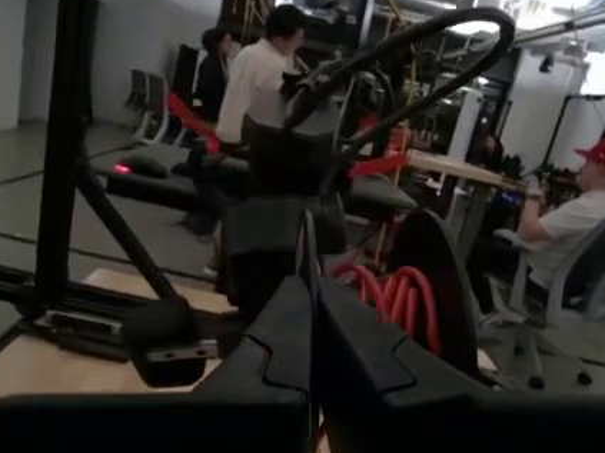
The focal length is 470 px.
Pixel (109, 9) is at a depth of 4795 mm.
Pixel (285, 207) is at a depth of 272 mm.
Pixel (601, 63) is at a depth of 5048 mm.
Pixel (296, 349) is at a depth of 70 mm.
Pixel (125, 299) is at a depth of 719 mm.
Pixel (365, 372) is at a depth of 66 mm.
